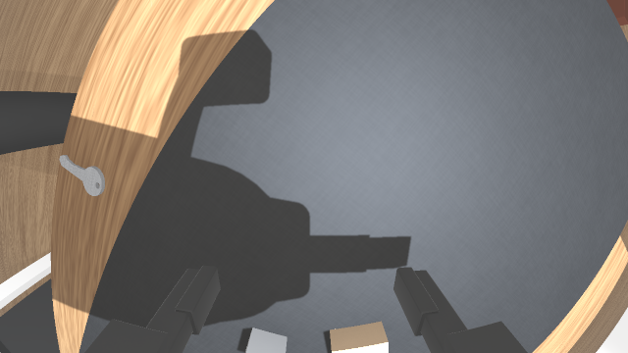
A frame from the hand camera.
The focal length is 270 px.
What is the forward (approach-axis) distance from the jaw tips to the key? (Unit: millimeters) Tell me briefly. Answer: Approximately 27 millimeters.
Is it pixel <257, 329> or pixel <424, 7> that's closer to the gripper fingers? Tell me briefly. Answer: It would be pixel <257, 329>.
In order to align with the key, should the arm translate left or right? Tell me briefly. Answer: Looks like left.
sideways move needed to align with pixel <522, 139>? (Unit: millimeters) Tell me briefly. Answer: Probably 128 millimeters to the right.
Give the vertical distance between the gripper's pointing direction and the key in the hand-mounted camera view. (Unit: millimeters) Tell me briefly. Answer: 42 millimeters up in the wrist view.
Check the wrist cam and decide if the hand goes up or down to aim at pixel <522, 139>. Tell me briefly. Answer: Camera frame says up.
